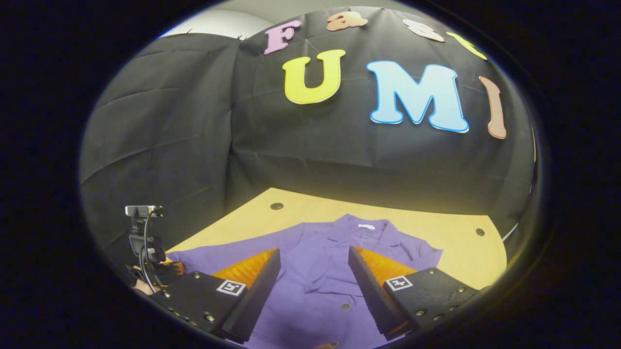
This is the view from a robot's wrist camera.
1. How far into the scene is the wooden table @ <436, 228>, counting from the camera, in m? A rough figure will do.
0.38
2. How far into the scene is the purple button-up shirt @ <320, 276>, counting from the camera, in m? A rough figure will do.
0.27
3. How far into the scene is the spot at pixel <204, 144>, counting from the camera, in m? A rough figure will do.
0.73
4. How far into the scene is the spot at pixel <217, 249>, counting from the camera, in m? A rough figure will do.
0.34
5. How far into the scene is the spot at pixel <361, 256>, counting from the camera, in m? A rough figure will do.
0.12
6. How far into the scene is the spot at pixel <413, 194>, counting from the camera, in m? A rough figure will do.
0.49
